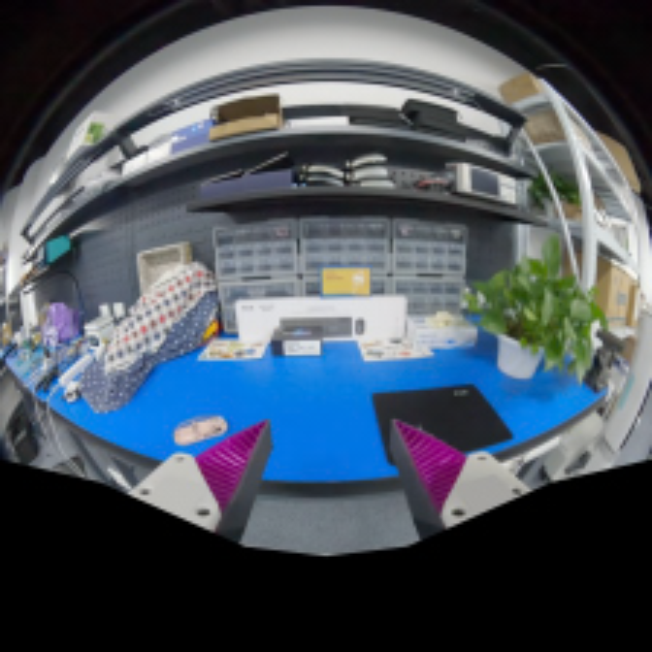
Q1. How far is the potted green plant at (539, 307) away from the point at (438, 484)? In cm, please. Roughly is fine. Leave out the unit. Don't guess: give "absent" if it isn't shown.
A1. 58

